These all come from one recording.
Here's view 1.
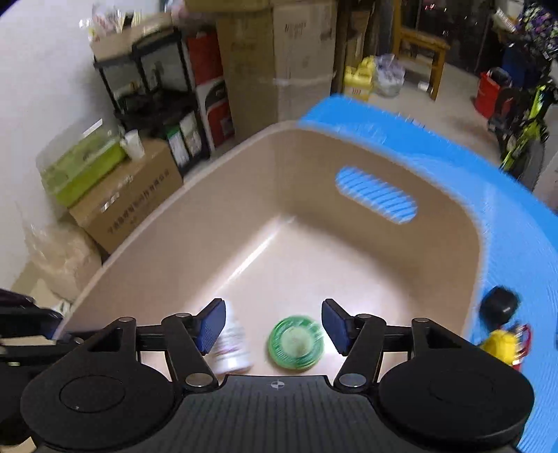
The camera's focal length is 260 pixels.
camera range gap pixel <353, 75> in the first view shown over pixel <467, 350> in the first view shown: 1.009 m
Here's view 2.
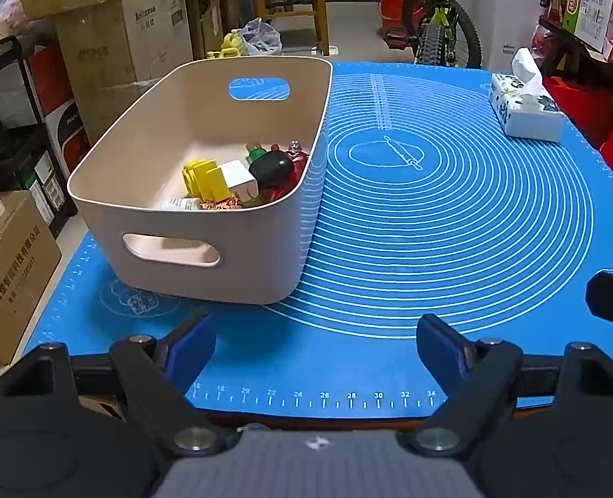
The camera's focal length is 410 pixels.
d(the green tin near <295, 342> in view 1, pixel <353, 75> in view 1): 1.317 m
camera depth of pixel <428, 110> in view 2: 0.590 m
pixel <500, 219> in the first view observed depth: 0.290 m
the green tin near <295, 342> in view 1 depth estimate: 0.213 m
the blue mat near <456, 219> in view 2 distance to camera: 0.414 m
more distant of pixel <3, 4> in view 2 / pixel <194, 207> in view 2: pixel <3, 4> in view 2
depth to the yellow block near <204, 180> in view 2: 0.377 m
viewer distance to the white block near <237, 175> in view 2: 0.407 m
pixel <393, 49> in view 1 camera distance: 1.184 m
